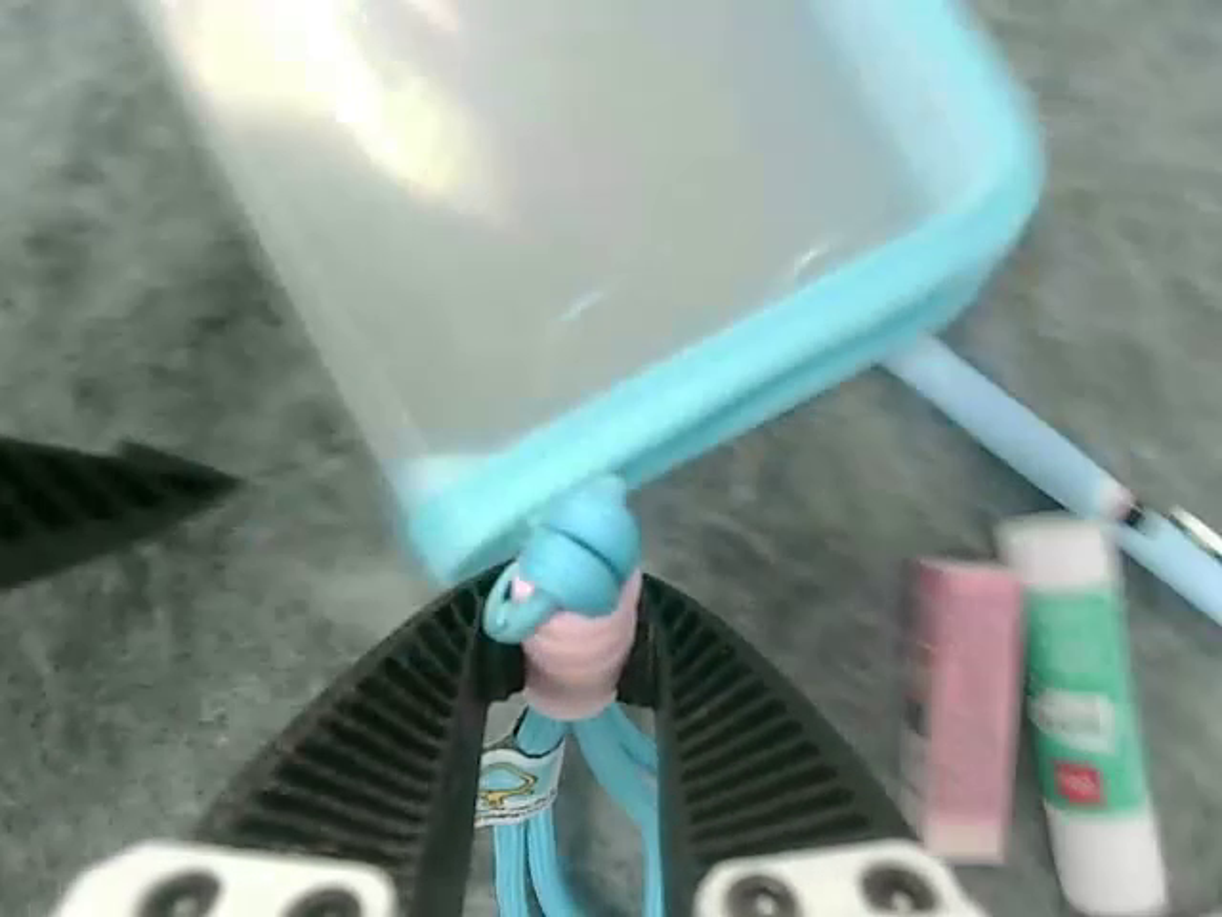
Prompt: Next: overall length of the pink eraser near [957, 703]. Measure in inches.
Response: 2.3 inches.

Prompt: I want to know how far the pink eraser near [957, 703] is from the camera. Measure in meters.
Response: 0.170 meters.

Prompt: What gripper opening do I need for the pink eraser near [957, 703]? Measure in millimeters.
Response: 19 millimeters.

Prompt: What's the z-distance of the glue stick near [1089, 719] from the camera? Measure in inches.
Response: 6.7 inches.

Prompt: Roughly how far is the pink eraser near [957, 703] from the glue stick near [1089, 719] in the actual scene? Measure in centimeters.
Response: 2.7 centimeters.

